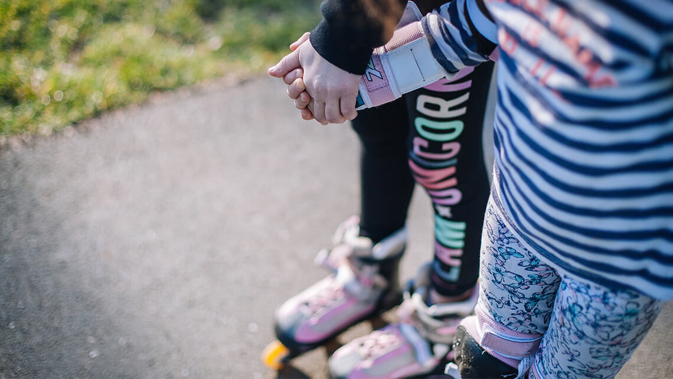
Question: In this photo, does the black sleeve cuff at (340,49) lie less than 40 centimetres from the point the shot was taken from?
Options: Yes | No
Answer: No

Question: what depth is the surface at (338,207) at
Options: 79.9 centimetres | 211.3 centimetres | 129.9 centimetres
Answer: 129.9 centimetres

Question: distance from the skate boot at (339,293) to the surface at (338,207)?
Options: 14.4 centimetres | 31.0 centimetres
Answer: 31.0 centimetres

